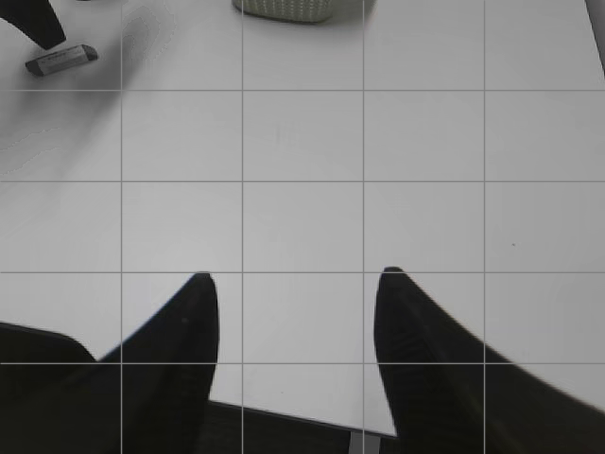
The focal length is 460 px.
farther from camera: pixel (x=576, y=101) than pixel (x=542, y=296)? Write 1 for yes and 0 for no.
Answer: 1
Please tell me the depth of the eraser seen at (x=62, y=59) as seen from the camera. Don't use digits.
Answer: Forty-four centimetres.
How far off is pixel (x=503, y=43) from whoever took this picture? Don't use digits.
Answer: Fifty centimetres.
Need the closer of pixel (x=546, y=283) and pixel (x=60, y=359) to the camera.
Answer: Pixel (x=60, y=359).
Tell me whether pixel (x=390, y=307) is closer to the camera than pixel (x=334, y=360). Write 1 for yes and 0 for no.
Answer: 1
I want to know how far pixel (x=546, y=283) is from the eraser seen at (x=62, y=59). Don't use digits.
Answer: Forty-seven centimetres.
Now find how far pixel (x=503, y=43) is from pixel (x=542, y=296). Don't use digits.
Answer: Twenty-nine centimetres.
